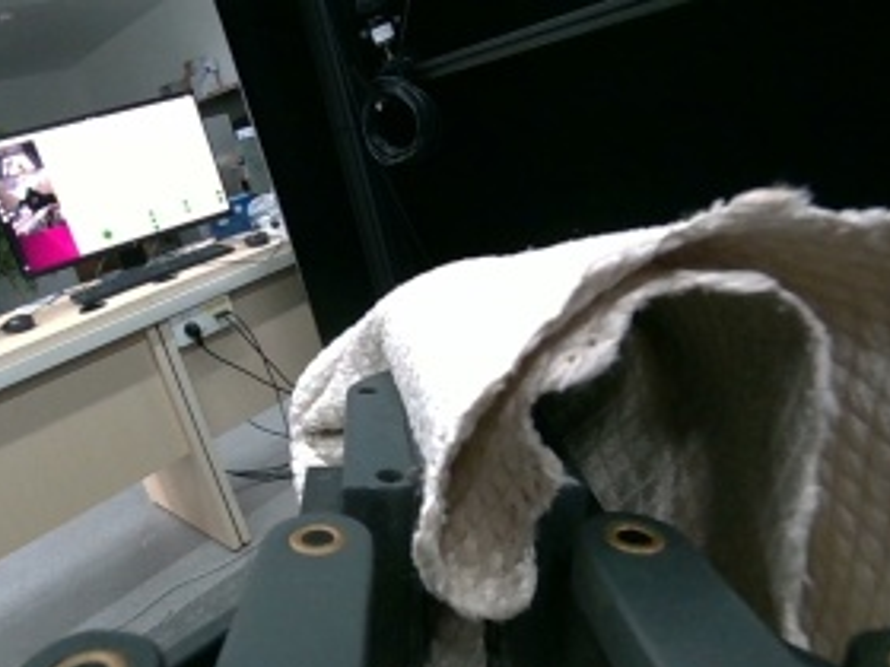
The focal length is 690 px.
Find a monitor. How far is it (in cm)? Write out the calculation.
Position in the image: (100, 182)
Endpoints: (81, 120), (123, 247)
Size in the image = sqrt((123 - 81)^2 + (247 - 120)^2) = 134 px
True size: about 34.3 cm
Depth = focal length * true size / size in the image = 690 * 34.3 / 134 = 176.6 cm
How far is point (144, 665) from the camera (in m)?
0.058
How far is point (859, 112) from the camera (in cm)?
91.1
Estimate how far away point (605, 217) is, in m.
1.221
